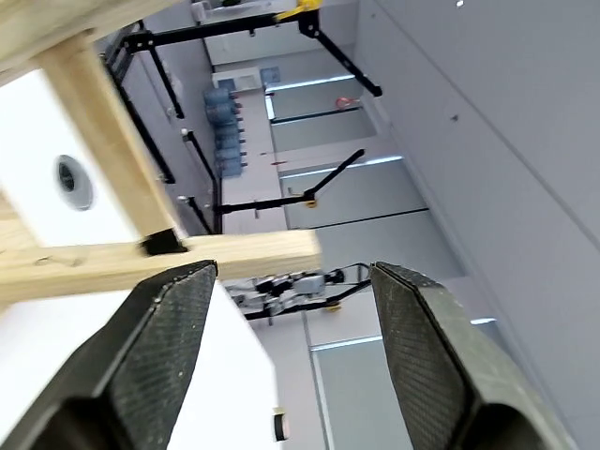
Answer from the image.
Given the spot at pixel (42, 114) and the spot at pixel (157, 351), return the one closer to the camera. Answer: spot at pixel (157, 351)
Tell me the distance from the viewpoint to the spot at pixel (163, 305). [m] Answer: 0.067
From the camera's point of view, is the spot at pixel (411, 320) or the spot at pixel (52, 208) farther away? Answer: spot at pixel (52, 208)
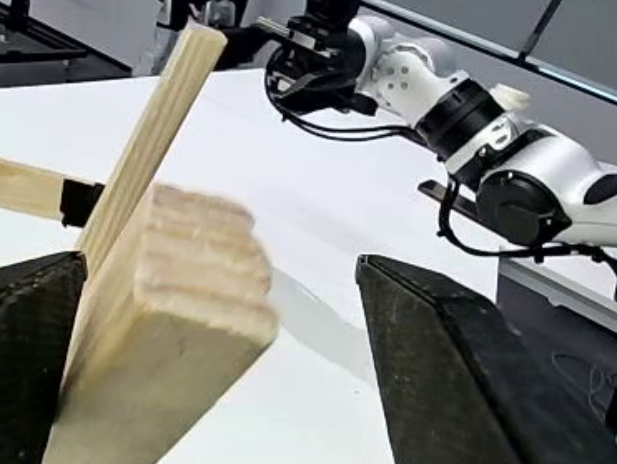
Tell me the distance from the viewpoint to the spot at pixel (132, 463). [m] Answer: 0.086
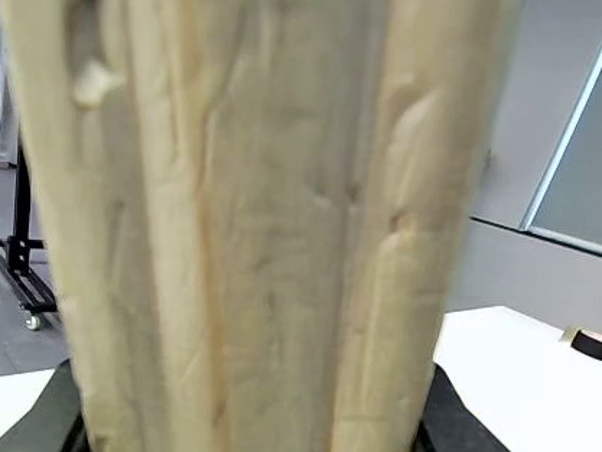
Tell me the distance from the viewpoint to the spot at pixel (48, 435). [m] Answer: 0.054
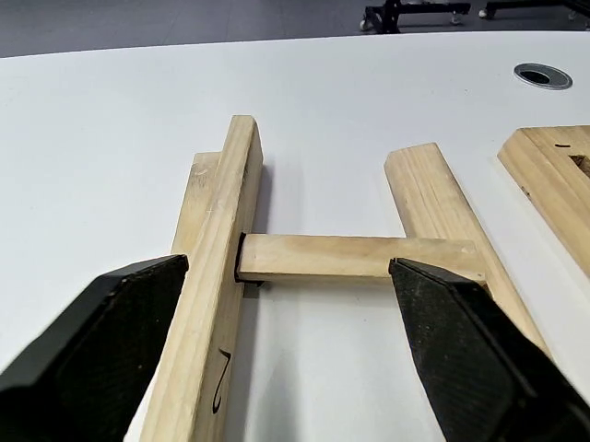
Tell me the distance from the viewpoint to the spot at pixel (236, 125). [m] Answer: 0.206
